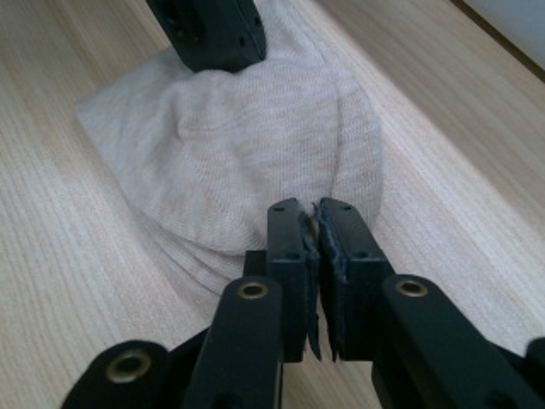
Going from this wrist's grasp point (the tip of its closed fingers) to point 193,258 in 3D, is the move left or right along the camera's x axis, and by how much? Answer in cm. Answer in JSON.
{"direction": "left", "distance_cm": 3.3}

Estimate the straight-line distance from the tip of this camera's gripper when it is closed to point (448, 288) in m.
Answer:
0.048

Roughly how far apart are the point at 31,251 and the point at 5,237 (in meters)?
0.011

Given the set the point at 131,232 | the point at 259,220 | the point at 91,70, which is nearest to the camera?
the point at 259,220

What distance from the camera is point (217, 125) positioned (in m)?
0.099

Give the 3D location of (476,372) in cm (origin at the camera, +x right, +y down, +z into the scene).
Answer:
(2.6, 2.2, 4.7)

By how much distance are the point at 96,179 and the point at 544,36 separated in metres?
0.161

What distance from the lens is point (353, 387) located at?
0.342 feet

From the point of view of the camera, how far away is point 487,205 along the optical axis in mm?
121

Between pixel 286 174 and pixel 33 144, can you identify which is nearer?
pixel 286 174

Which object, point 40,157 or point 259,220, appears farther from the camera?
point 40,157

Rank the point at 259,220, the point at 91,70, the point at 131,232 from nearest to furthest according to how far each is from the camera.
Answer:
the point at 259,220 < the point at 131,232 < the point at 91,70

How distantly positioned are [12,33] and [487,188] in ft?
0.632

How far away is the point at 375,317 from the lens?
0.223 ft

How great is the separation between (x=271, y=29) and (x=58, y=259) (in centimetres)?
9.8

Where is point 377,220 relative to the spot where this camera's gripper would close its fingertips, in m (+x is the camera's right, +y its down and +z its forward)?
(0.024, -0.001, 0.008)

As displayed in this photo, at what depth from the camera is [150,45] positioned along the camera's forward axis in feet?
0.484

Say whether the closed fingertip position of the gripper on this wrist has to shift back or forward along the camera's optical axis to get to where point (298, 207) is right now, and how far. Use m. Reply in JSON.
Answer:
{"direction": "back", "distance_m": 0.023}

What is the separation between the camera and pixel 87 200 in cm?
12.6

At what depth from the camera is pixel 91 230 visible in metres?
0.123

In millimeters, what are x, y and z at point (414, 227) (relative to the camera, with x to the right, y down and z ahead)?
(46, 7, 119)

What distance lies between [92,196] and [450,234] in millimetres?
120

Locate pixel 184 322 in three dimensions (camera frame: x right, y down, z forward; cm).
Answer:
(-2.6, 3.6, 11.2)

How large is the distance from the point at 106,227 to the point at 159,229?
19 millimetres

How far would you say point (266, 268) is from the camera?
0.245ft

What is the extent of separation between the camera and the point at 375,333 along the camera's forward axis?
0.068 m
